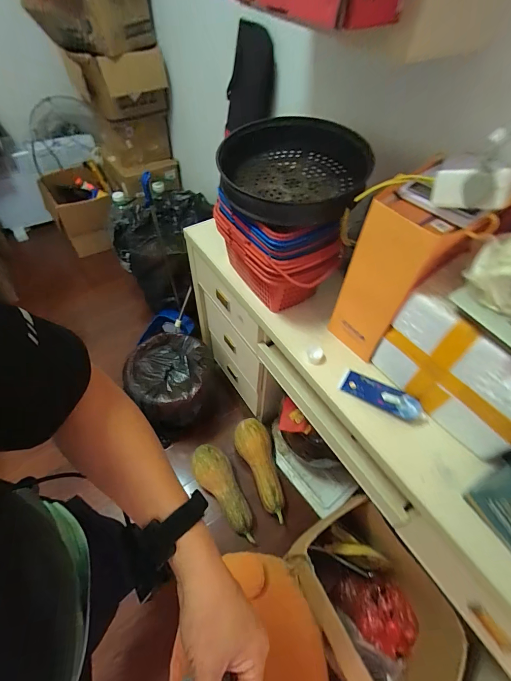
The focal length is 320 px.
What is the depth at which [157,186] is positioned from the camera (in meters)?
1.62

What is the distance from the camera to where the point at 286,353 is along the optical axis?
776mm

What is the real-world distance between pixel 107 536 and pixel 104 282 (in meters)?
1.54

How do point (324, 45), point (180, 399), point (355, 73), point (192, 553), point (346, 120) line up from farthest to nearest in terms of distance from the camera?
point (180, 399) → point (346, 120) → point (355, 73) → point (324, 45) → point (192, 553)

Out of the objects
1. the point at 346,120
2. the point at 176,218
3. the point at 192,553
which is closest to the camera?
the point at 192,553

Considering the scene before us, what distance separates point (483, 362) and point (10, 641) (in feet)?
2.23

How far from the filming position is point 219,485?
1164 millimetres

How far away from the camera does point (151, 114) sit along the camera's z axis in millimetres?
1501

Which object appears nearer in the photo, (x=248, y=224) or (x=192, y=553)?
(x=192, y=553)

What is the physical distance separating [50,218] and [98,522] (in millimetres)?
1829

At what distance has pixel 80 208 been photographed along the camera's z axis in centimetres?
160.4

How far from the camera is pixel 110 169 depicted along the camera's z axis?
5.490 feet

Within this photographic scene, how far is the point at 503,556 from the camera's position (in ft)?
1.67

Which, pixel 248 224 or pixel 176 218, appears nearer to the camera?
pixel 248 224

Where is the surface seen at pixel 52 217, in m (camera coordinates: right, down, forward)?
(-1.149, -0.694, 1.827)

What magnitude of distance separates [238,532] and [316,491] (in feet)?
1.03

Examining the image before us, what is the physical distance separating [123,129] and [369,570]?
6.535 ft

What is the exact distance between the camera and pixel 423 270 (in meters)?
0.55

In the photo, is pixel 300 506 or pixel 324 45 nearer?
pixel 324 45

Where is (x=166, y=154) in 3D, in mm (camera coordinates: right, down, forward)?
(-457, -955, 1656)

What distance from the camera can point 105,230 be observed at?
165.9 centimetres

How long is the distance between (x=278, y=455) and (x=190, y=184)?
194.9 centimetres

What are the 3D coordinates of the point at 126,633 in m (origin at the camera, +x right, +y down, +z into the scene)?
(-0.389, 0.885, 0.976)
